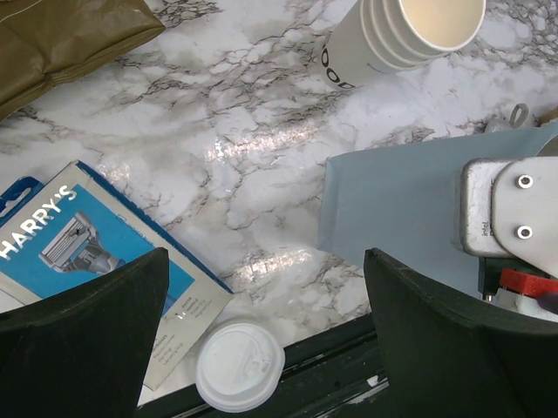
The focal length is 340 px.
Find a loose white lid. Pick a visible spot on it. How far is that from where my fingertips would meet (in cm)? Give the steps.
Where the fingertips would meet: pixel (266, 256), depth: about 14.9 cm
Loose white lid: pixel (241, 366), depth: about 36.0 cm
Ahead = object depth - fingertip depth = 36.0 - 14.9 = 21.1 cm
Right of the fingertips: about -3.6 cm
Down from the fingertips: about 14.3 cm
Total distance = sqrt(ahead^2 + right^2 + down^2) = sqrt(21.1^2 + (-3.6)^2 + 14.3^2) = 25.7 cm
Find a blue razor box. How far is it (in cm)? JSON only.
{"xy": [87, 252], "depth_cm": 29.3}
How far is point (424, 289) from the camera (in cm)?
9.6
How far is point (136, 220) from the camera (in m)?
0.305
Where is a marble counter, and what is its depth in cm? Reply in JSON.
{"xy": [261, 131], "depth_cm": 37.7}
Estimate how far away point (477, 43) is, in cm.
48.8
